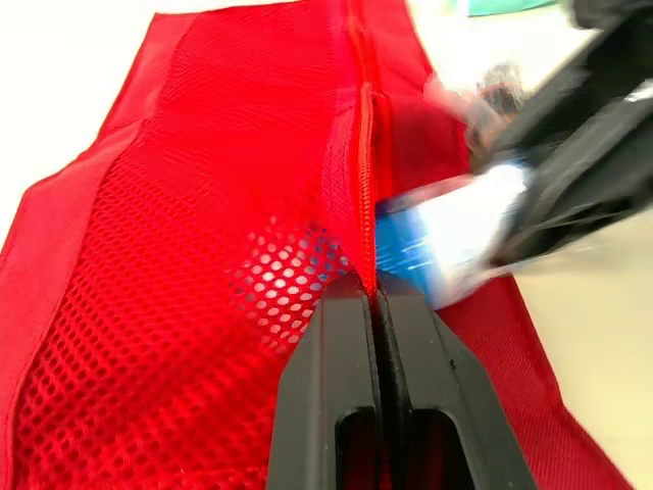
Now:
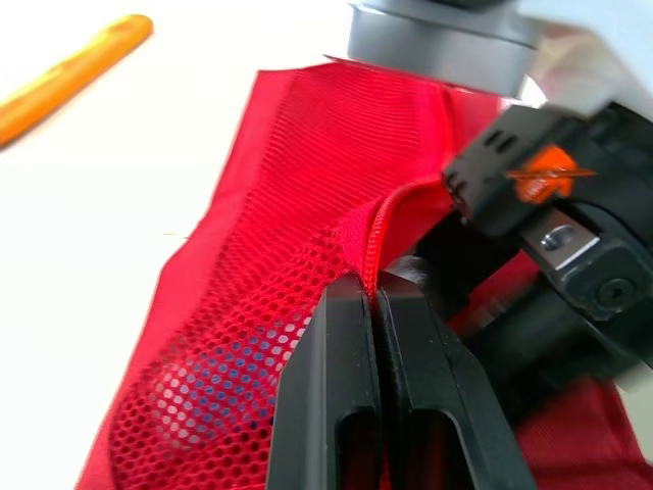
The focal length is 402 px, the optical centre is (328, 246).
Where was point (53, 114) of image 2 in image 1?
out of view
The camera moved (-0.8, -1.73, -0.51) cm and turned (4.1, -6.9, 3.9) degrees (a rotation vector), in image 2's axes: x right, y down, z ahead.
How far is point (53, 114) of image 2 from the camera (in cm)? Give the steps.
In image 1: out of view, so can't triangulate
Depth: about 39.4 cm
